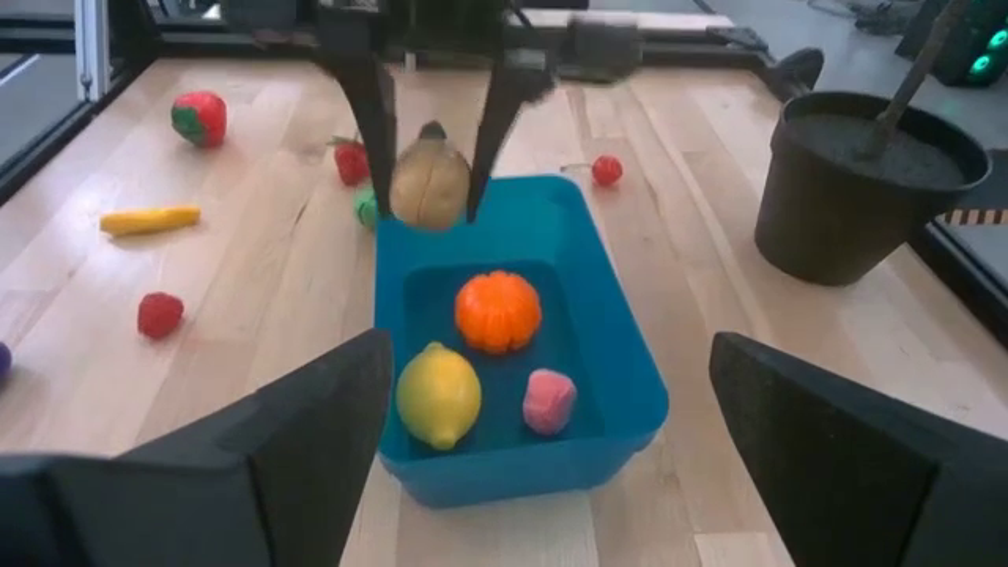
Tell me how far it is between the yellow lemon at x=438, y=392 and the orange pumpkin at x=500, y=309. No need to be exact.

3 in.

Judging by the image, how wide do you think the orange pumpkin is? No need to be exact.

2 in.

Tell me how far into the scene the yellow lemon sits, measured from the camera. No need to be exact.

10 in.

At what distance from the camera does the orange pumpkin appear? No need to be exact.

12 in.

